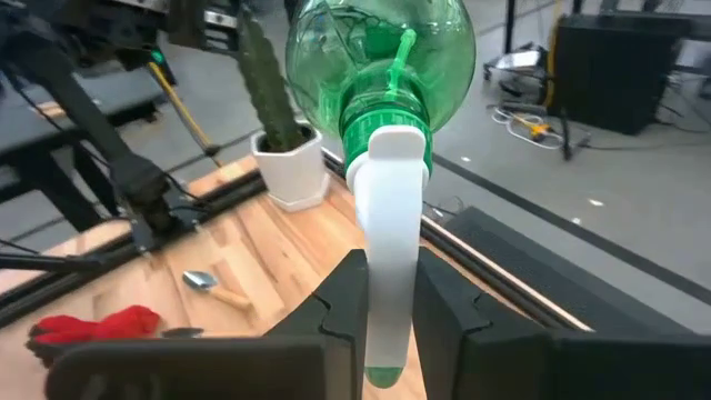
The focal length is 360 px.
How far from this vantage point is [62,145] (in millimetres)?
968

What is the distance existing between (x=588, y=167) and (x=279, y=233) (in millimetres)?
1934

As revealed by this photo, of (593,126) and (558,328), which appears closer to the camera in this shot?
(558,328)

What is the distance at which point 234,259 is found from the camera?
0.661 m

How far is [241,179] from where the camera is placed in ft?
2.743

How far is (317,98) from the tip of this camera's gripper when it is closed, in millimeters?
80

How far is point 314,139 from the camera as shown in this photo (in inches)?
26.70

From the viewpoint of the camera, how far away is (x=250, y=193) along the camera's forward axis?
31.58 inches

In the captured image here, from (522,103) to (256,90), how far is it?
7.784 ft

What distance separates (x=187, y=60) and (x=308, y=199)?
5.436 meters

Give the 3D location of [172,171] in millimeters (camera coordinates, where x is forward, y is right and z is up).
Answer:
(2810, -1410, 236)

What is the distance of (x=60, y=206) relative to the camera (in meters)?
1.049

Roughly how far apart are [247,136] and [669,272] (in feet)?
9.268

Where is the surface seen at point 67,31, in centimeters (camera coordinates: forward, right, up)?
(37.9, -30.3, 18.1)

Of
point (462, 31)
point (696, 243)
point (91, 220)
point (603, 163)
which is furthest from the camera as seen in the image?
point (603, 163)

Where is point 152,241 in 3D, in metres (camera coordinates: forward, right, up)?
(0.710, -0.396, -0.079)

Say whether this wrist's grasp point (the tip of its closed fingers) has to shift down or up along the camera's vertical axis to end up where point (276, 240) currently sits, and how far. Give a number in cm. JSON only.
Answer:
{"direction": "down", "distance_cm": 5.5}

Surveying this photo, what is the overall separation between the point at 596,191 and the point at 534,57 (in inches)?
55.65

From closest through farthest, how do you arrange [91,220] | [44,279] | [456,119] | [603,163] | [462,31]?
1. [462,31]
2. [44,279]
3. [91,220]
4. [603,163]
5. [456,119]

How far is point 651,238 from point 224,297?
70.05 inches

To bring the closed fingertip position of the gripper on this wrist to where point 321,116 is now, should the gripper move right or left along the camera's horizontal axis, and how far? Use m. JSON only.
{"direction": "left", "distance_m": 0.024}

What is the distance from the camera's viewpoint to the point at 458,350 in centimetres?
6.6

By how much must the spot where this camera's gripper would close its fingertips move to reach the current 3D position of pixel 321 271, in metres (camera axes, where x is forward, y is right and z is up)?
(0.497, -0.063, -0.099)

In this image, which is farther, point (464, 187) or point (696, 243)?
point (464, 187)

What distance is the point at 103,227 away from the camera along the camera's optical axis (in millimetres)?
799

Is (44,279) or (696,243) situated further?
(696,243)

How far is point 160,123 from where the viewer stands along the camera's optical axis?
3.628m
